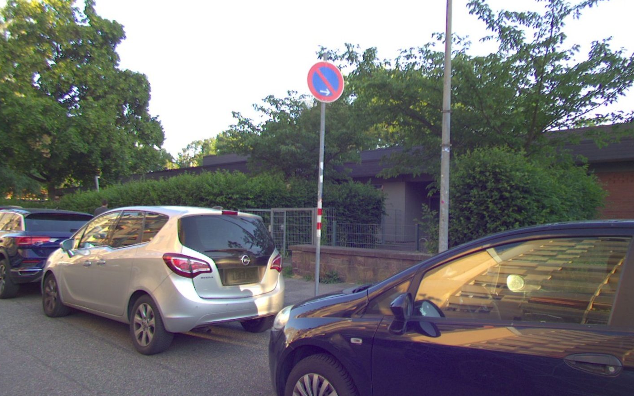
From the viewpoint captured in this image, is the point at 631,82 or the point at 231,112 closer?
the point at 631,82

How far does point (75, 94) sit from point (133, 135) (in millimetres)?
4083

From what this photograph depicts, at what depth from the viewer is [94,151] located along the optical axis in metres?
21.1

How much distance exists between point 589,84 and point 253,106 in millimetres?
10357

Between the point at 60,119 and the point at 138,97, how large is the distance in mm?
3729

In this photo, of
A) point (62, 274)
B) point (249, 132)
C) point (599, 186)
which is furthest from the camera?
point (249, 132)

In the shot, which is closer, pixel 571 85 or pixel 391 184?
pixel 571 85

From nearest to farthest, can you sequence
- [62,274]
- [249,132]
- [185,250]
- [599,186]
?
[185,250] < [62,274] < [599,186] < [249,132]

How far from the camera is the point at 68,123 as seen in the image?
24.5 metres

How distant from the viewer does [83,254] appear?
19.6 ft

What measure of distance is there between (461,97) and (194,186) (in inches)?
324

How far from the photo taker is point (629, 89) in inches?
402

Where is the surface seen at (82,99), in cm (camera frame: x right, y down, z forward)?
(-1290, -528, 2524)

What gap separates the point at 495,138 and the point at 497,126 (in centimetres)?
121

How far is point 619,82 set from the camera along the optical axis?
8948mm

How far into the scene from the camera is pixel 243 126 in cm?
1722

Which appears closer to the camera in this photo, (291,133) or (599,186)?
(599,186)

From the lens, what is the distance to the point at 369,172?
20.5 m

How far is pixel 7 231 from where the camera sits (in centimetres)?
812

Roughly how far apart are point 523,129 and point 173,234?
806 cm

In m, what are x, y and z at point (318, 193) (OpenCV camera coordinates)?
(0.04, -0.13, 14.88)

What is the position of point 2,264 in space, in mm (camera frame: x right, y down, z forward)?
(-5370, 1105, 7887)

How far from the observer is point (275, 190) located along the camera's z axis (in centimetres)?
1364
